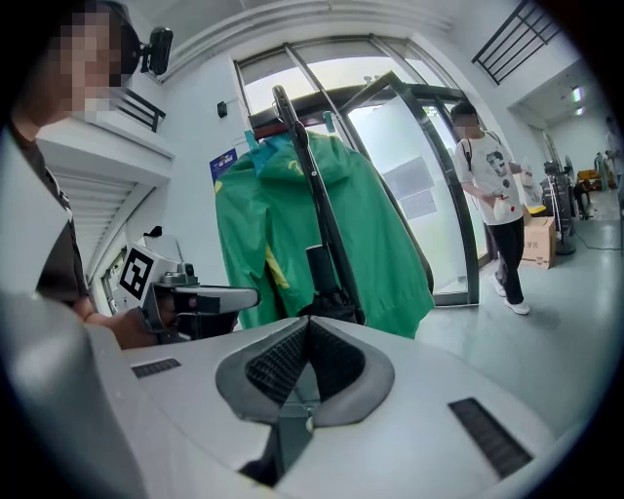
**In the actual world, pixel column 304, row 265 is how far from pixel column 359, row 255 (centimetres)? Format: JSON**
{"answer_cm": 13.8}

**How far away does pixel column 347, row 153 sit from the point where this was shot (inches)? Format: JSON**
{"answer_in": 13.6}

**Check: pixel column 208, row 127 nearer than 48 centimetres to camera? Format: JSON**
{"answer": false}

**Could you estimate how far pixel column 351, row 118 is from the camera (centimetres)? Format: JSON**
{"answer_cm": 144.2}

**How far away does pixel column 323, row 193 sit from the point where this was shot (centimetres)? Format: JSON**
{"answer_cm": 21.9}

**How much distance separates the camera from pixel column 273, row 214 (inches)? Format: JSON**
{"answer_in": 13.0}

